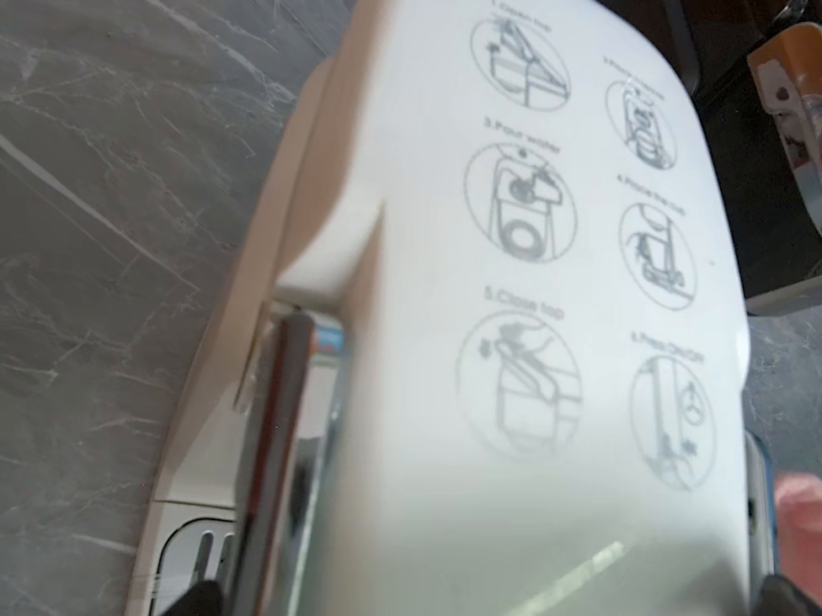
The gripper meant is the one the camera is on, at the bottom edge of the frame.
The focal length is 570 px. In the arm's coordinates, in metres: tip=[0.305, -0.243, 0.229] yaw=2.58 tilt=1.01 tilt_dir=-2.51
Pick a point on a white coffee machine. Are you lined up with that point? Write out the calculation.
White coffee machine: at (490, 317)
Spot straight below the gripper: (493, 607)
Error right in the image ≈ -0.014 m
Error up in the image ≈ 0.037 m
Image right, in the arm's axes = (cos(yaw), sin(yaw)) = (cos(2.58), sin(2.58)) = (-0.846, 0.533)
Image up, in the arm's axes = (-sin(yaw), cos(yaw)) = (-0.533, -0.846)
Move = error right × image right + error up × image up = -0.014 × (-0.846, 0.533) + 0.037 × (-0.533, -0.846) = (-0.008, -0.039) m
New position = tip + move = (0.305, -0.243) + (-0.008, -0.039) = (0.297, -0.282) m
Distance to move = √((-0.008)² + (-0.039)²) = 0.040 m
Lined up (within 0.02 m)? 0.040 ≥ 0.02, so no
